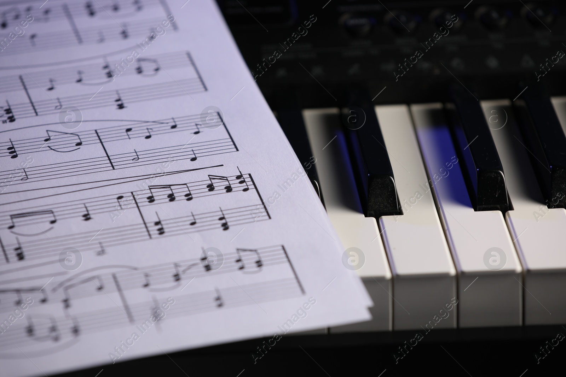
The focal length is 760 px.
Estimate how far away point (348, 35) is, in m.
0.35
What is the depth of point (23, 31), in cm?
35.7
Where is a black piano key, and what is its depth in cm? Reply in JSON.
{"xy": [370, 160], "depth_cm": 30.5}
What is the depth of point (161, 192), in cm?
28.0
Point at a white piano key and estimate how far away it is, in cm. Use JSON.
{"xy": [414, 231], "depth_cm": 28.9}
